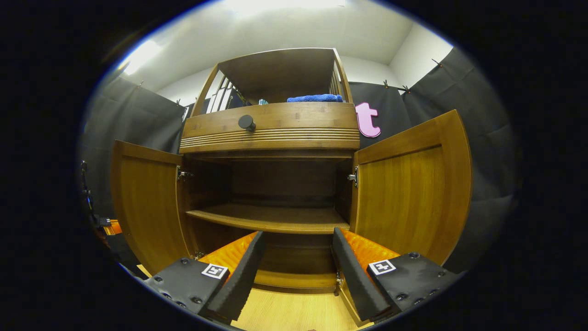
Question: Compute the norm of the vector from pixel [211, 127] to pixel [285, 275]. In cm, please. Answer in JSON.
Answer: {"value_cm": 77.4}

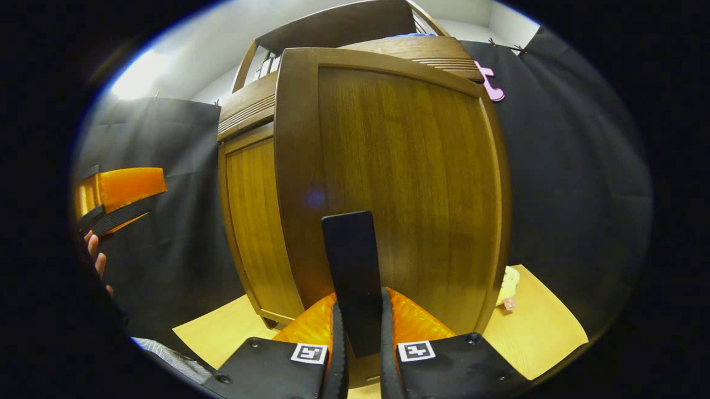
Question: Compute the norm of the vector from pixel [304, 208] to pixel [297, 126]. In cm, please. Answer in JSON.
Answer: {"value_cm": 5.9}

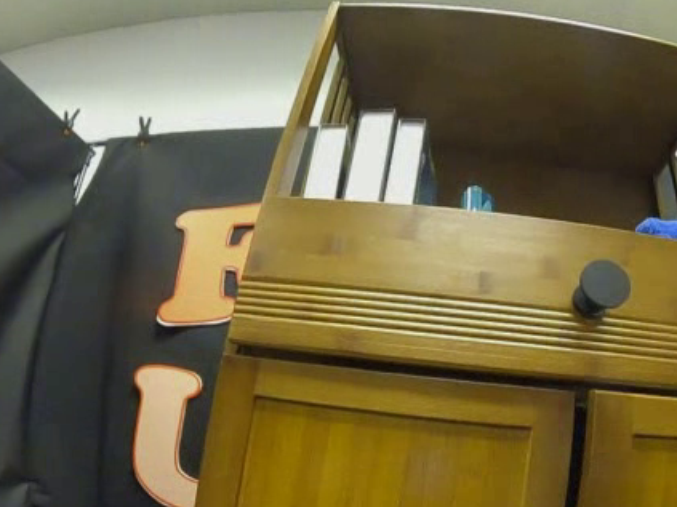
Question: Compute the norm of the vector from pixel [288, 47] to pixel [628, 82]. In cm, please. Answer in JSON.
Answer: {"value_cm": 181.6}

